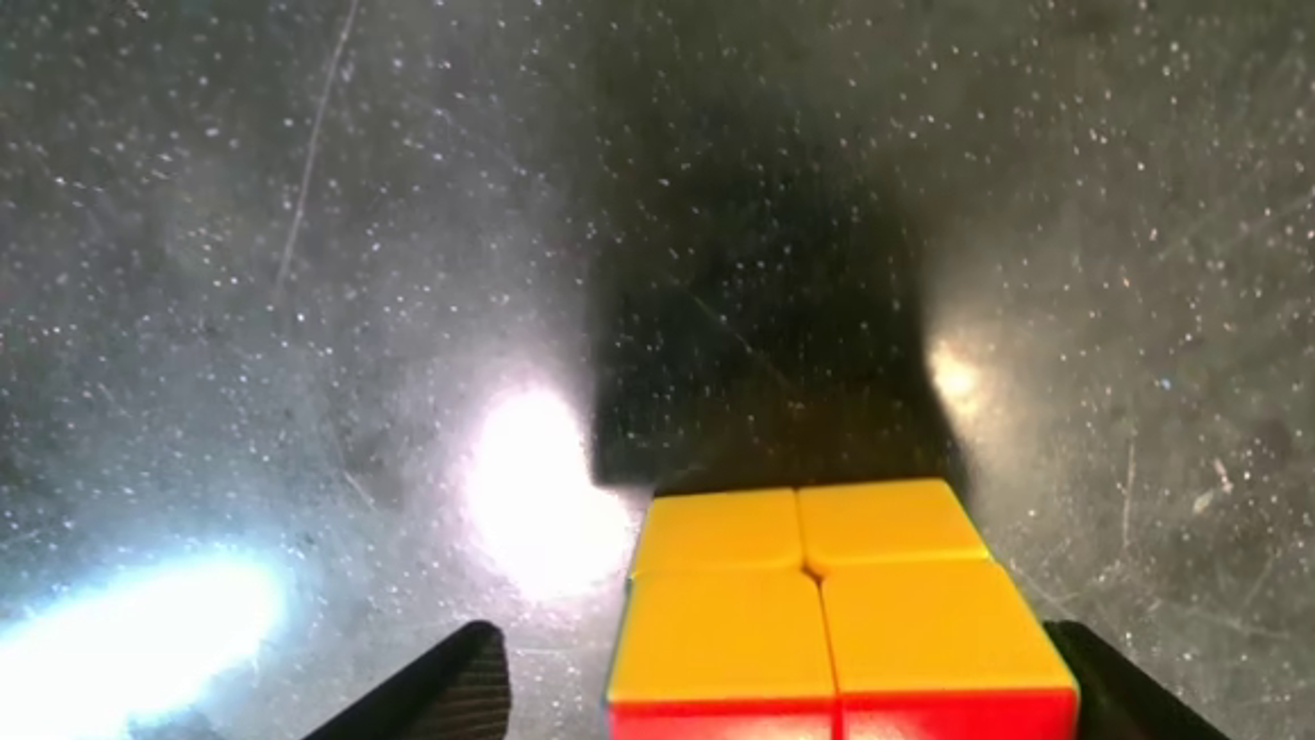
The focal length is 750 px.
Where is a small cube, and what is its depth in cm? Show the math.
Pixel: (875, 523)
Edge pixels: (803, 533), (965, 515)
Size in pixels = √((965 - 803)² + (533 - 515)²) = 163 px
Physical size ≈ 2.4 cm
Depth = focal length · physical size / size in pixels = 750 · 2.4 / 163 = 11.0 cm
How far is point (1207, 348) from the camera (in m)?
0.11
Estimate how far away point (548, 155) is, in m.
0.11
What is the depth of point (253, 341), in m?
0.12
